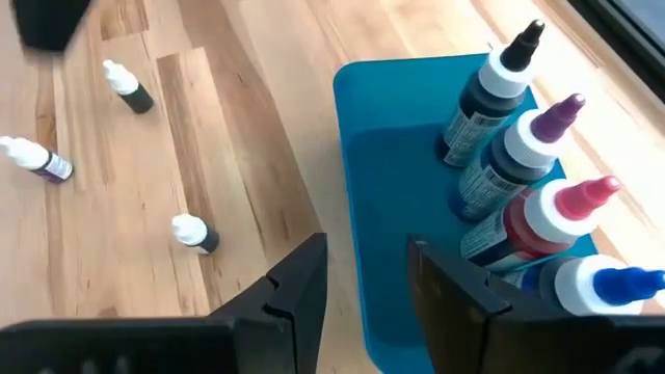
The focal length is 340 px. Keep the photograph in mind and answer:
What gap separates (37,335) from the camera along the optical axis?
35 millimetres

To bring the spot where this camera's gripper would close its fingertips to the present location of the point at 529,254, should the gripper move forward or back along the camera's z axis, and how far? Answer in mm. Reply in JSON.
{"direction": "forward", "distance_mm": 60}

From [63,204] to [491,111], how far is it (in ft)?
1.001

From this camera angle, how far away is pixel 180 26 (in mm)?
321

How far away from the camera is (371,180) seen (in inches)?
10.25

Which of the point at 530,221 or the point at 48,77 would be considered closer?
the point at 530,221

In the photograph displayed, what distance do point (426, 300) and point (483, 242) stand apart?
130mm

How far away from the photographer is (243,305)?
6.2 centimetres

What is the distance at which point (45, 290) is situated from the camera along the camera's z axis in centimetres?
22.4

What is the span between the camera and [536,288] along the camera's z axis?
0.524 ft

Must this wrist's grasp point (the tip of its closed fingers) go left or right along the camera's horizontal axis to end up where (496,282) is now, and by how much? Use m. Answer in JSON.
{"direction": "right", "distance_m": 0.023}

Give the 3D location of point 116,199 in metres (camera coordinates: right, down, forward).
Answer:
(-0.166, 0.009, 0.250)

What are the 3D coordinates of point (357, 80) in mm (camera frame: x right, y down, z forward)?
(13, -73, 229)

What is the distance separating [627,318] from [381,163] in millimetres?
233

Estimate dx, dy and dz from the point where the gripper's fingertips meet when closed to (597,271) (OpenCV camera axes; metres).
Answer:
(0.095, 0.016, 0.028)

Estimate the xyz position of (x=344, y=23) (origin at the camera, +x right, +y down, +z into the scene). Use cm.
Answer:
(0.5, -15.9, 32.6)

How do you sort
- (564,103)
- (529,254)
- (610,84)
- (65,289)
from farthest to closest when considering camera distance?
(610,84), (65,289), (529,254), (564,103)

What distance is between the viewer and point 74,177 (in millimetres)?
257

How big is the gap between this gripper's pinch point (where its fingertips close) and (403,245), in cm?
13.8

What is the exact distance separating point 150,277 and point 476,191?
0.224m

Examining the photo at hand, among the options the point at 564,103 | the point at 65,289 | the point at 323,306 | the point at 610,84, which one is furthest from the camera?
the point at 610,84

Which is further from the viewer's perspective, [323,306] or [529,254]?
[529,254]

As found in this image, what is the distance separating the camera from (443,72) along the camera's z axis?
0.760ft

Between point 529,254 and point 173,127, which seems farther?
point 173,127

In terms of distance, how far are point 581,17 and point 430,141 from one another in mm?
221

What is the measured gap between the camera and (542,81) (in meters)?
0.302
